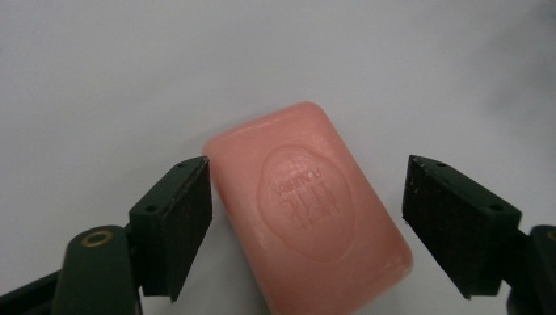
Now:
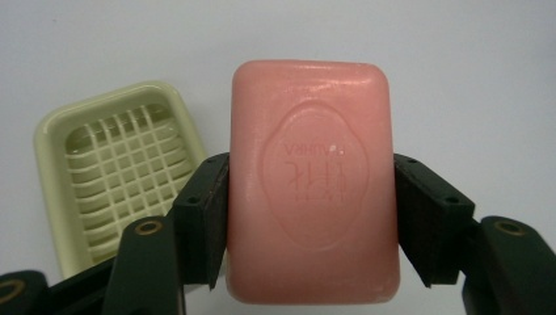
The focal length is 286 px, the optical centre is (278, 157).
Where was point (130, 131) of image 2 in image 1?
out of view
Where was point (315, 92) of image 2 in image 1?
moved
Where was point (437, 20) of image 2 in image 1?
out of view
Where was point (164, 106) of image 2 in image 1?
out of view
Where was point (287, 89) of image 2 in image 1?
moved
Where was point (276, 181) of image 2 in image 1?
moved
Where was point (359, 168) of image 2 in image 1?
moved
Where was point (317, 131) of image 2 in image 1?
moved
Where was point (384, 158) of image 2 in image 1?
moved
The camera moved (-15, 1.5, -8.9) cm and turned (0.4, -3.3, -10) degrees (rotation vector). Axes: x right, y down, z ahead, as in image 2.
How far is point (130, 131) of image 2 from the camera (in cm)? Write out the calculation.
Match in image 1: out of view, so can't triangulate
Depth ≈ 18.1 cm
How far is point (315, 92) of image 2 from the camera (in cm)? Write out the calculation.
Match in image 1: it moved, so can't triangulate
Depth ≈ 8.6 cm
